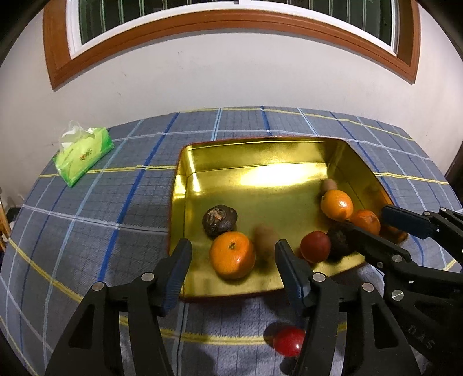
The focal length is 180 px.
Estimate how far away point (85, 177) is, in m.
0.259
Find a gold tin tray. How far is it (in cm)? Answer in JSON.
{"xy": [270, 180], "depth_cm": 23.5}
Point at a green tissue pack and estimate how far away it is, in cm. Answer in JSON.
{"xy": [82, 148], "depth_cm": 24.3}
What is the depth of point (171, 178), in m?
0.246
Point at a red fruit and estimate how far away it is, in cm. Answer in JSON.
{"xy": [315, 244], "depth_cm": 14.5}
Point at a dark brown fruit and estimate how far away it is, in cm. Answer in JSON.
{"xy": [219, 219], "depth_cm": 17.2}
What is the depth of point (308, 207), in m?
0.206
